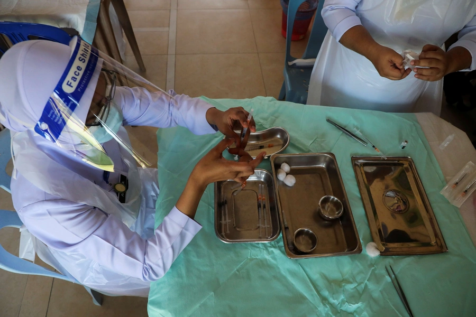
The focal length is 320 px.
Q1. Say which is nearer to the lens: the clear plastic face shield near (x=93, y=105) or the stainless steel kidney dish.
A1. Closer: the clear plastic face shield

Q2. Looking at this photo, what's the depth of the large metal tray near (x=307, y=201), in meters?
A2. Around 0.900 m.

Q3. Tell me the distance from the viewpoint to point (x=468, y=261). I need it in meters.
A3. About 0.785 m.

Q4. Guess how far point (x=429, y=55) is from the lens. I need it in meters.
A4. 0.866 m or so.

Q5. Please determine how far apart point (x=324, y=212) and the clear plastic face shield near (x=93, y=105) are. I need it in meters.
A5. It comes to 0.610 m.

